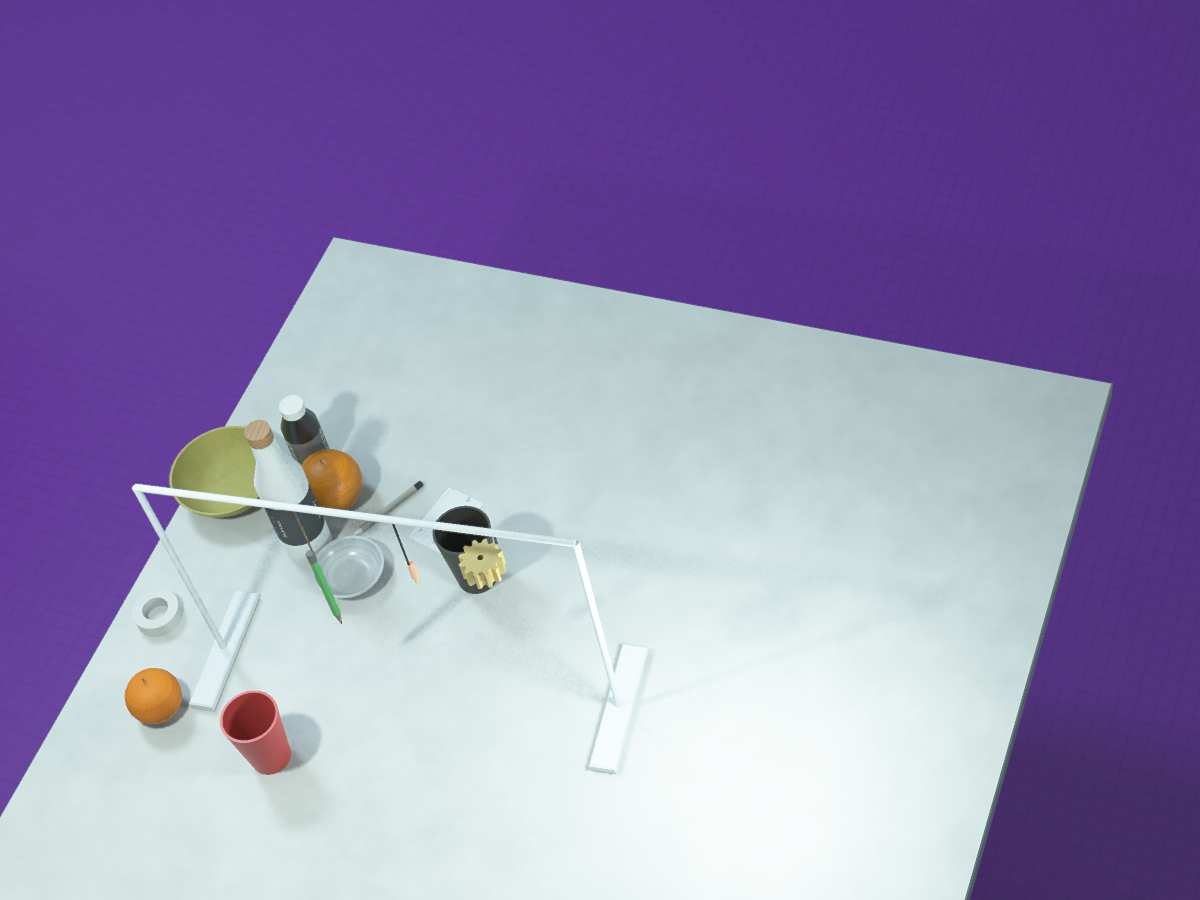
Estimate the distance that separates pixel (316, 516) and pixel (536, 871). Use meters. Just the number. 0.52
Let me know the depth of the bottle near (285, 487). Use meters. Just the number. 2.38
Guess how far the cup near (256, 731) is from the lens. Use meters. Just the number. 2.33
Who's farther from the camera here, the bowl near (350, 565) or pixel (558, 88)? pixel (558, 88)
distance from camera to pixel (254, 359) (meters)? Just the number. 3.74
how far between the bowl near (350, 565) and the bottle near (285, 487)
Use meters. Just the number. 0.15
